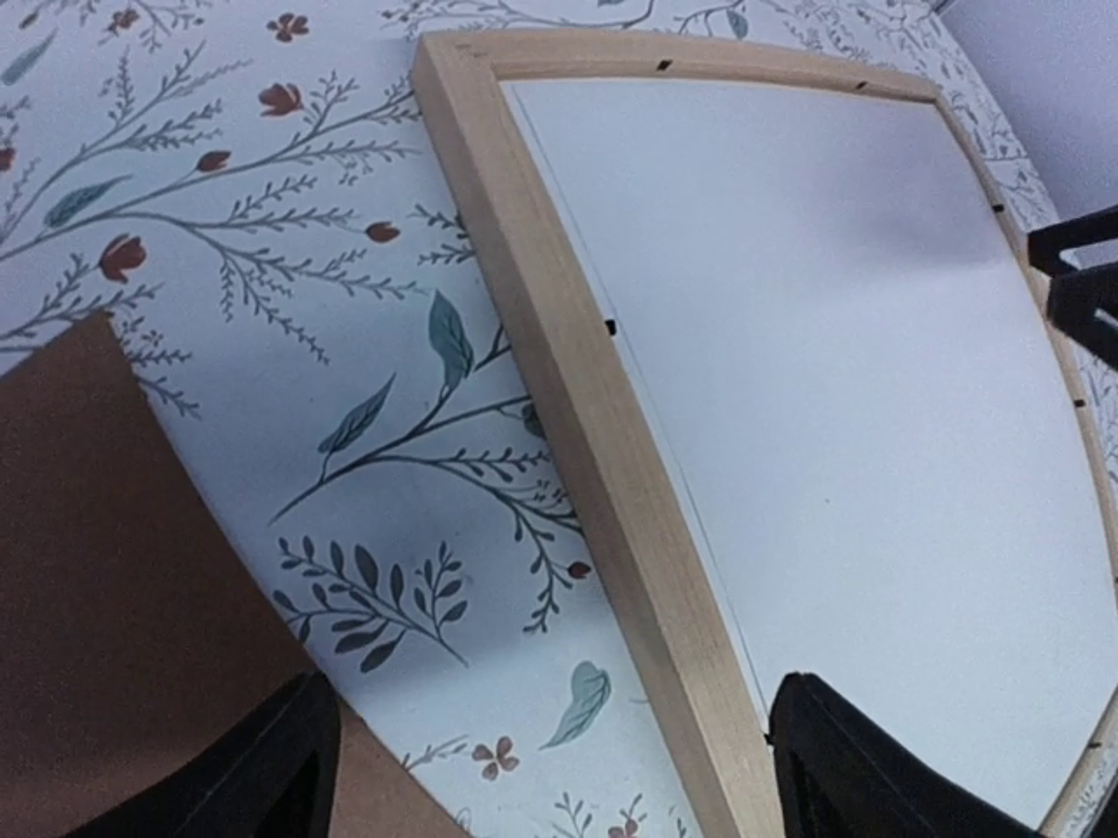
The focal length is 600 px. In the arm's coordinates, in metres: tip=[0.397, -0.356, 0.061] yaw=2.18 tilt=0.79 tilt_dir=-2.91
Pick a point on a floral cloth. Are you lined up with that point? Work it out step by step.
Floral cloth: at (222, 184)
Where the gripper would land if lowered vertically: (478, 665)
Gap right in the picture ≈ -0.086 m
Gap up in the picture ≈ 0.133 m
Picture right, in the arm's axes = (cos(yaw), sin(yaw)) = (cos(2.18), sin(2.18)) = (-0.572, 0.820)
Picture up, in the arm's axes = (-sin(yaw), cos(yaw)) = (-0.820, -0.572)
Move = gap right * picture right + gap up * picture up = -0.086 * (-0.572, 0.820) + 0.133 * (-0.820, -0.572) = (-0.060, -0.147) m
New position = tip + move = (0.397, -0.356) + (-0.060, -0.147) = (0.337, -0.503) m
Distance to move = sqrt((-0.060)^2 + (-0.147)^2) = 0.159 m
Lined up (within 0.02 m)? 0.159 >= 0.02, so no
